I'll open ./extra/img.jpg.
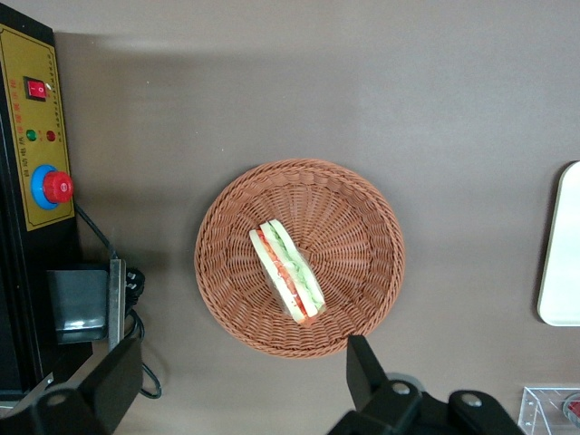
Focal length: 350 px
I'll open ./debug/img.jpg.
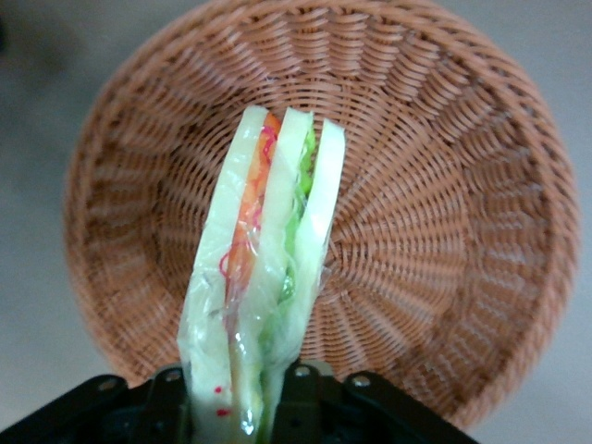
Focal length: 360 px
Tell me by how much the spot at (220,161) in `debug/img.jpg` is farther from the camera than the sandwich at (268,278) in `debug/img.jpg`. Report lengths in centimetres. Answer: Just about 10.1 cm.
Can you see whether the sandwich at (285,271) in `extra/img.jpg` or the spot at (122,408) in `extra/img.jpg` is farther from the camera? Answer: The sandwich at (285,271) in `extra/img.jpg` is more distant.
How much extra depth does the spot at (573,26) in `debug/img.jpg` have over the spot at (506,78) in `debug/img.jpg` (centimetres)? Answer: Something like 4.4 cm.
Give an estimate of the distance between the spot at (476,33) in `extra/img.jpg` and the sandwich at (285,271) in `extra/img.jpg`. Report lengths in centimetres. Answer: Roughly 41.4 cm in a straight line.
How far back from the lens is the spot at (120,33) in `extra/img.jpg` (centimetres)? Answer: The spot at (120,33) in `extra/img.jpg` sits about 47.6 cm away.
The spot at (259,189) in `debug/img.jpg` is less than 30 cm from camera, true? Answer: Yes.
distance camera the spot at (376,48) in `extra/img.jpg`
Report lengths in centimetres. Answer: That's 48.1 cm.
